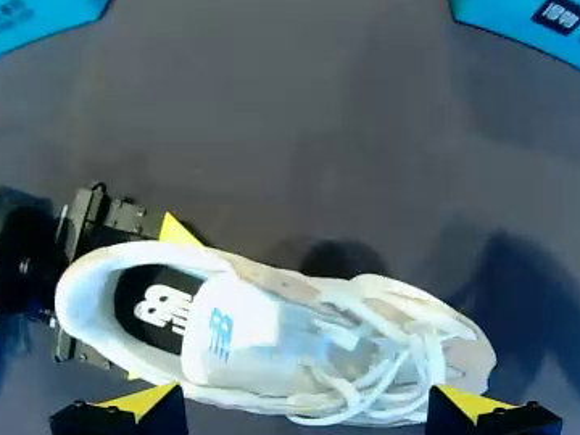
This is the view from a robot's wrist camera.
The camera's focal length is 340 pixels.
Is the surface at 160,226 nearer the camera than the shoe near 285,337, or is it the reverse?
the shoe near 285,337
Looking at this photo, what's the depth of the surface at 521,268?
roughly 25.3 cm
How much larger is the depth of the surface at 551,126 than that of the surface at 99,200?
roughly 5.9 cm
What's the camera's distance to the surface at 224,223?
roughly 26.8 cm
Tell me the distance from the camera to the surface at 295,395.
roughly 16.4 cm
